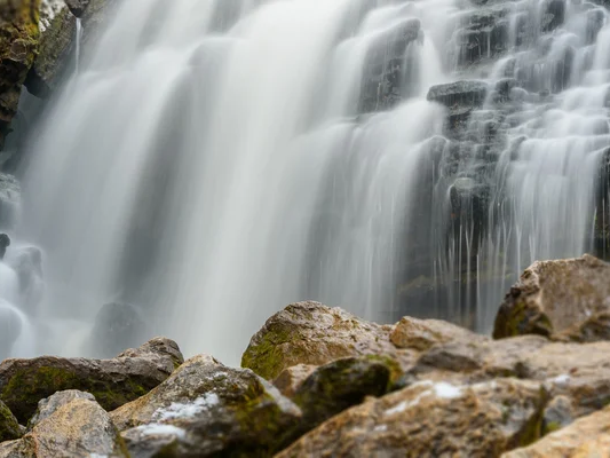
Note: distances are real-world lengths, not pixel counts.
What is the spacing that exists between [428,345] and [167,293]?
773 inches

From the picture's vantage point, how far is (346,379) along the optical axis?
144 inches

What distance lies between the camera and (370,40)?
80.6 ft

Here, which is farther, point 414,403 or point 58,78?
point 58,78

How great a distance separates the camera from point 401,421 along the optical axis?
10.3ft

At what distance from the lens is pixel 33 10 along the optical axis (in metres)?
4.22

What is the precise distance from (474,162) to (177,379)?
490 inches

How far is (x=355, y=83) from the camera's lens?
23.1 meters

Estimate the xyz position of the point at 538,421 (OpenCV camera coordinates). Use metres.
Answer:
(1.17, 0.96, 3.03)

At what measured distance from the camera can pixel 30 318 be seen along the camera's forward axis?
21.8m

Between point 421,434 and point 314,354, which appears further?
point 314,354

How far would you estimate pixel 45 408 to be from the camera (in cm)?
659

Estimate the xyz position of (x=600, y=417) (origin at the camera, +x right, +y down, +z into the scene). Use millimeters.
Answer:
(1421, 906, 2913)

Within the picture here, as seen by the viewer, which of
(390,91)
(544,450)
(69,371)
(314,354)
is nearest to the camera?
(544,450)

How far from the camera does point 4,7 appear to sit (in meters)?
3.57

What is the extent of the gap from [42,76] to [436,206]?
2179cm

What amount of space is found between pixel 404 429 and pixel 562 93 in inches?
673

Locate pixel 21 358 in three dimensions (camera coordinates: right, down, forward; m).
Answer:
(-4.01, 1.84, 8.60)

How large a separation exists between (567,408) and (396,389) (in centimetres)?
92

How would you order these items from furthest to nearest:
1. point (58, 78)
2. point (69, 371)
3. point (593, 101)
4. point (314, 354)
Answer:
point (58, 78)
point (593, 101)
point (69, 371)
point (314, 354)

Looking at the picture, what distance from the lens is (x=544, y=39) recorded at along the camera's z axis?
2021 cm

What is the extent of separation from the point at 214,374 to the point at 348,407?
210 cm

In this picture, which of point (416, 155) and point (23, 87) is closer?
point (416, 155)
